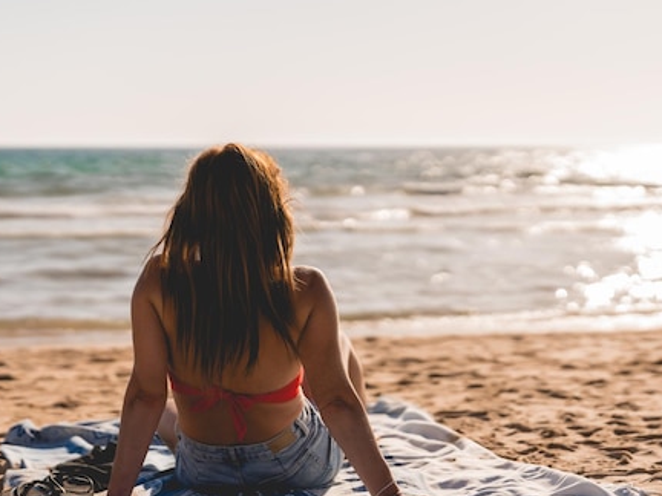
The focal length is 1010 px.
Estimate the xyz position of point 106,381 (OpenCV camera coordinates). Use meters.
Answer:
(-1.56, 0.93, 7.09)

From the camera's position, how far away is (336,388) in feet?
11.3

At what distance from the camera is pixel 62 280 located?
38.6ft

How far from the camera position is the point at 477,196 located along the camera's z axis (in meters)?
29.2

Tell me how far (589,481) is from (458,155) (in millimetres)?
69929

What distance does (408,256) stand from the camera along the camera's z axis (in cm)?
1450

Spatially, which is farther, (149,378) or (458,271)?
(458,271)

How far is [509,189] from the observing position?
108 feet

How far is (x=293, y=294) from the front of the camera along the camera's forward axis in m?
3.45

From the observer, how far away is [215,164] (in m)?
3.35

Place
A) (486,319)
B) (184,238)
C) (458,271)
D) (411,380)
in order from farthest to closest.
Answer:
(458,271), (486,319), (411,380), (184,238)

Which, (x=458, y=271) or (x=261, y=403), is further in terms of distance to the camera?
(x=458, y=271)

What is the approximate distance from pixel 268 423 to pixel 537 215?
1931cm

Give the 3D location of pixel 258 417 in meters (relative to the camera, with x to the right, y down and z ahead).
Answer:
(-0.26, 0.61, 3.64)

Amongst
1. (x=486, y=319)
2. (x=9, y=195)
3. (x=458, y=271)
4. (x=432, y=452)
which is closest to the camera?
(x=432, y=452)

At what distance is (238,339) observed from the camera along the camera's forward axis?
136 inches

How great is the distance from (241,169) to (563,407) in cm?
321

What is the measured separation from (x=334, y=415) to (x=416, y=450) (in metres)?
1.35

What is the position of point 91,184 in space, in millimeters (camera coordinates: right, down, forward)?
(-6809, -1804, 29033)

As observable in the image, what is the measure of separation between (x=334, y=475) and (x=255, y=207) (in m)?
1.27

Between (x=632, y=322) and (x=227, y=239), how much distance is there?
23.8 feet

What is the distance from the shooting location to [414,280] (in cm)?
1218
